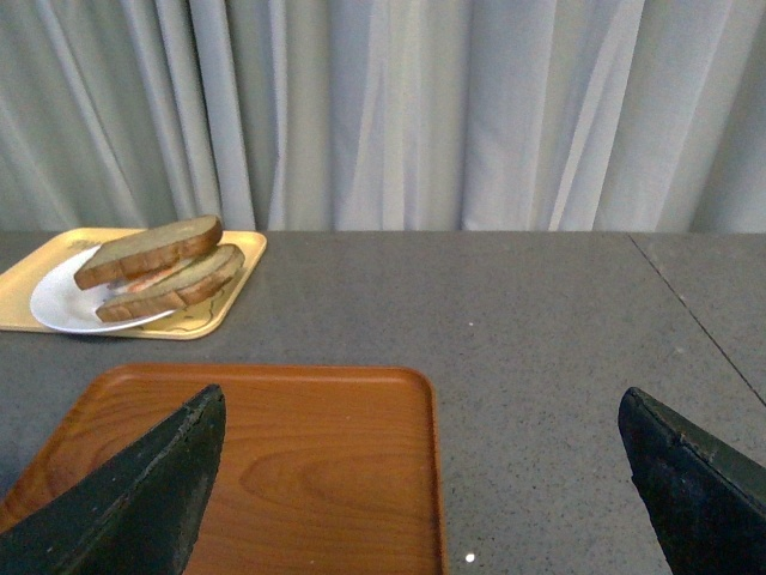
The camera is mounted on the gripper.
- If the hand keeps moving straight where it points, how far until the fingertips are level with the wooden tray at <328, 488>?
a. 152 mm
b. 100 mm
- a
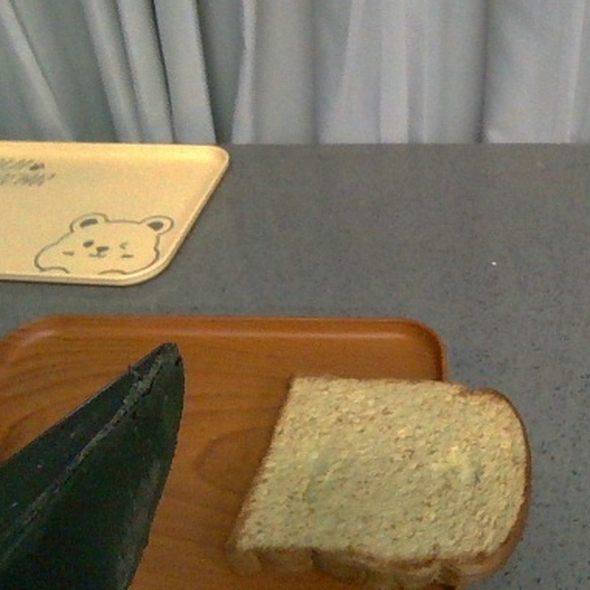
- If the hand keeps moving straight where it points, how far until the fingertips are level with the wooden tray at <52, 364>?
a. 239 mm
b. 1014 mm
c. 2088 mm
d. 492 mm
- a
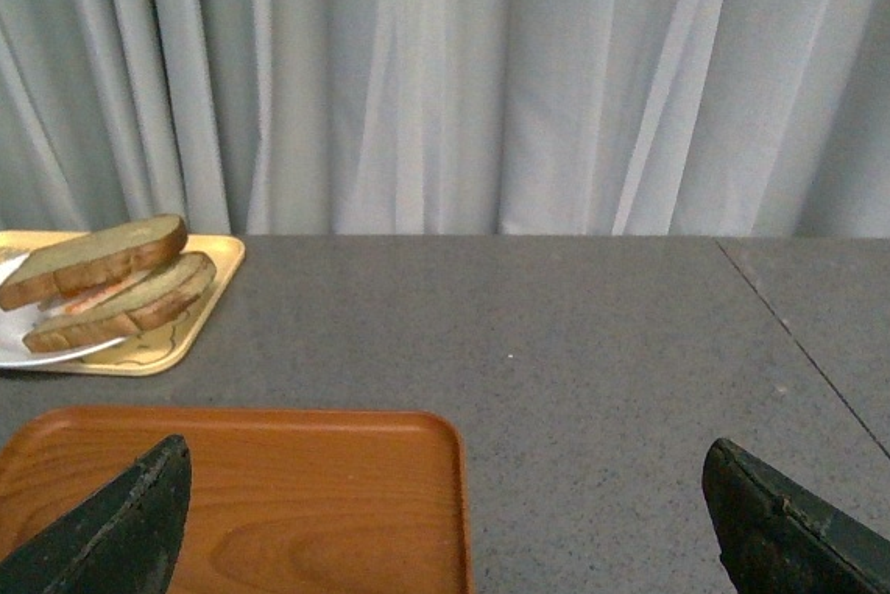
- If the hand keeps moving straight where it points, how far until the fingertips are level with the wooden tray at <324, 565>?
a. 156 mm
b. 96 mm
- a
